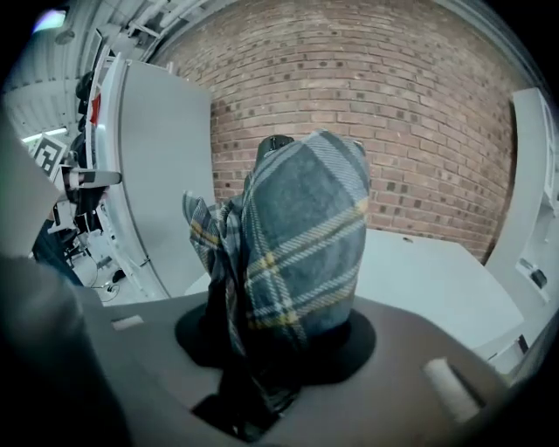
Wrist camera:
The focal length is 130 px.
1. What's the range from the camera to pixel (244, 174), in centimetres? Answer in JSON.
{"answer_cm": 73.2}
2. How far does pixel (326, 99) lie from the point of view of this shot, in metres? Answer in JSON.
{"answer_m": 0.462}
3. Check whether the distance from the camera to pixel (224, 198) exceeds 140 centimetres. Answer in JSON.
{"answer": false}
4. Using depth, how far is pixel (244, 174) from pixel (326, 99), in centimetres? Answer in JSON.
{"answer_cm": 56.6}
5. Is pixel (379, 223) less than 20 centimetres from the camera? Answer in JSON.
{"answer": false}
